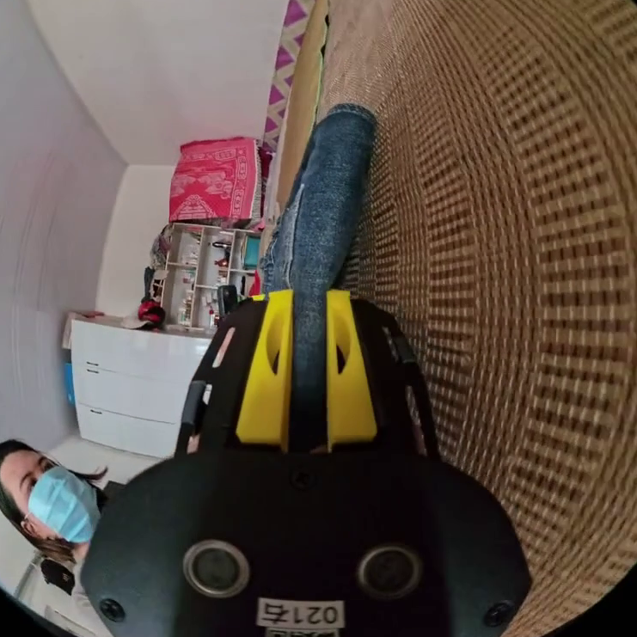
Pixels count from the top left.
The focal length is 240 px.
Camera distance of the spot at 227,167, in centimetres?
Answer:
291.9 centimetres
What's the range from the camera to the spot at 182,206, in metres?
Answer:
3.005 metres
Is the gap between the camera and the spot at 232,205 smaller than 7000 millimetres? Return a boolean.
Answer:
True
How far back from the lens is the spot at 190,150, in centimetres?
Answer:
280.8 centimetres
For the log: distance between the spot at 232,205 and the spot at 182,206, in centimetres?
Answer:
79.9 centimetres
